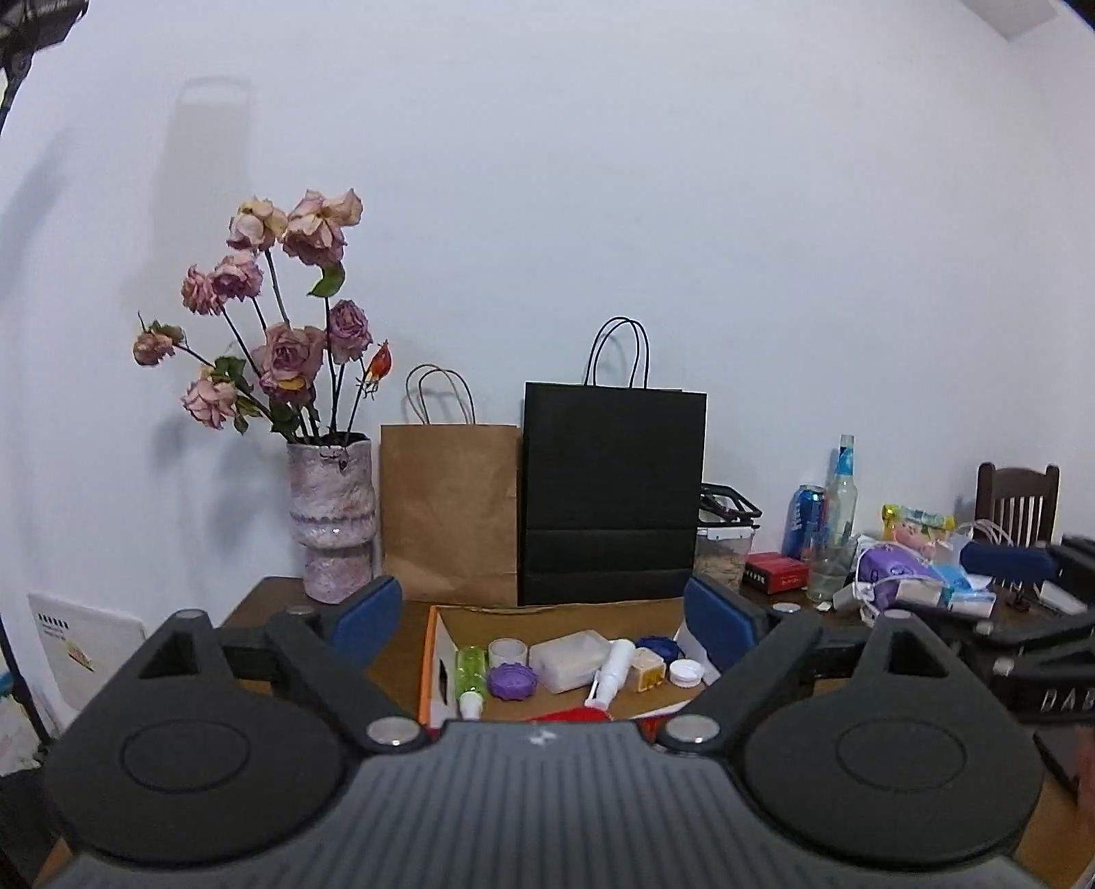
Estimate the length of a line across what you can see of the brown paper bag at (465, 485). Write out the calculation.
Physical size ≈ 20.7 cm
Opposite edges: (380, 484), (517, 486)
Apparent size = √((517 − 380)² + (486 − 484)²) = 137 px
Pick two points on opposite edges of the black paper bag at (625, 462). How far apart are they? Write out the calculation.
Physical size ≈ 25.6 cm
Opposite edges: (522, 459), (702, 465)
Apparent size = √((702 − 522)² + (465 − 459)²) = 180 px
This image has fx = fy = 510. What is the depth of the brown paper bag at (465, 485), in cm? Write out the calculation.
Distance from the camera = focal length × physical size ÷ apparent size = 510 × 20.7 ÷ 137 = 77.1 cm
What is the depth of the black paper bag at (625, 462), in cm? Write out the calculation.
Distance from the camera = focal length × physical size ÷ apparent size = 510 × 25.6 ÷ 180 = 72.5 cm
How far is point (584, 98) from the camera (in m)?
0.698
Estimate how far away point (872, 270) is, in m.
0.803
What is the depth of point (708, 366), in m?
0.800
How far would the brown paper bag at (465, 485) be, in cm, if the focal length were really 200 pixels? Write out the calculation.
Distance from the camera = focal length × physical size ÷ apparent size = 200 × 20.7 ÷ 137 = 30.2 cm
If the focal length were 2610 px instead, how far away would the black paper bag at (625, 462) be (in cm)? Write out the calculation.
Distance from the camera = focal length × physical size ÷ apparent size = 2610 × 25.6 ÷ 180 = 371.2 cm
